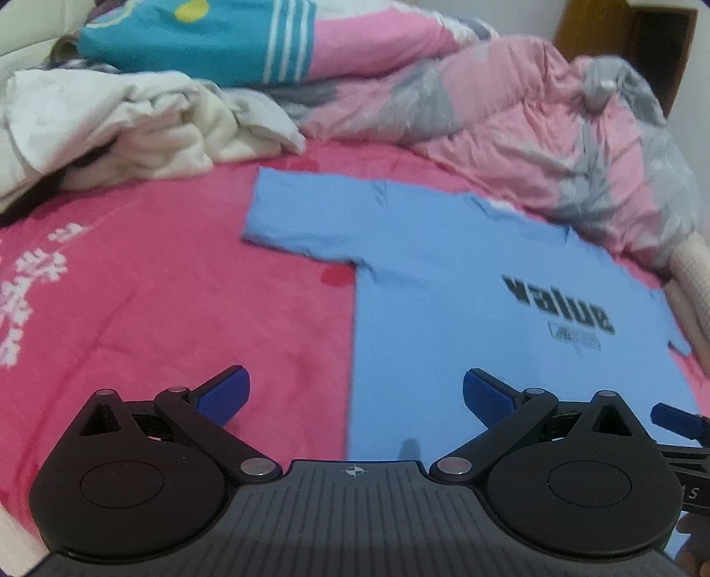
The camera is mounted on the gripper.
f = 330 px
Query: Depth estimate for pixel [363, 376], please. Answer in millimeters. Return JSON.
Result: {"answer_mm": 220}
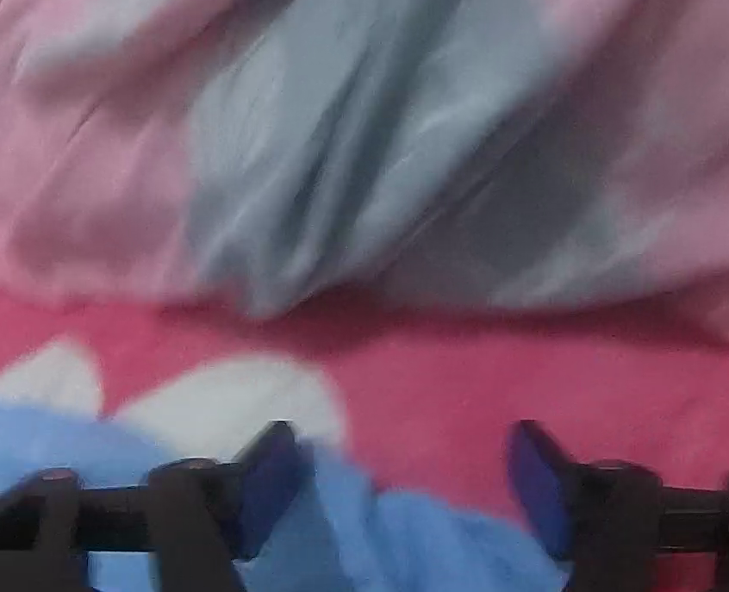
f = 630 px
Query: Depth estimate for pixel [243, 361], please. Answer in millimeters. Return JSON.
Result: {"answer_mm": 215}
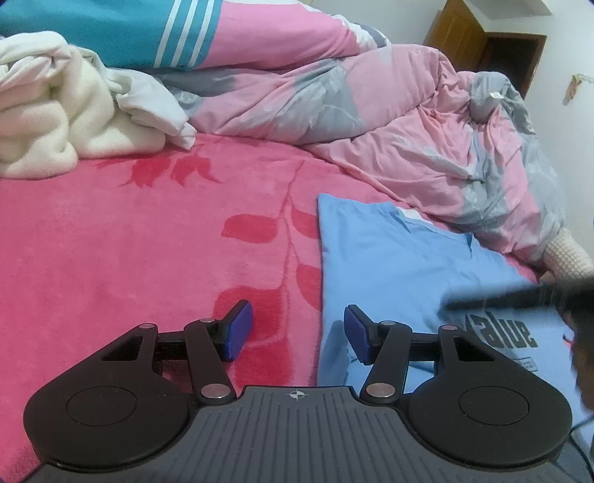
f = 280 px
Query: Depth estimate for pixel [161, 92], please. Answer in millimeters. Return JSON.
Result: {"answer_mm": 277}
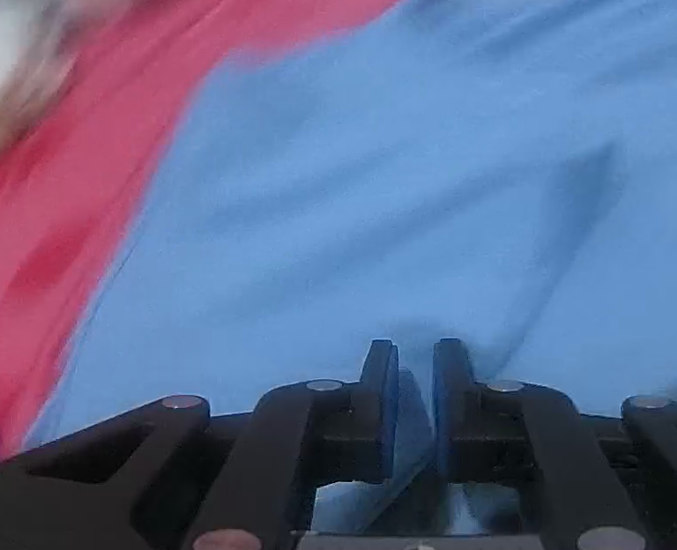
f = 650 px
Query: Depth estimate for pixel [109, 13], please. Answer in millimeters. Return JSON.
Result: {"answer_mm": 421}
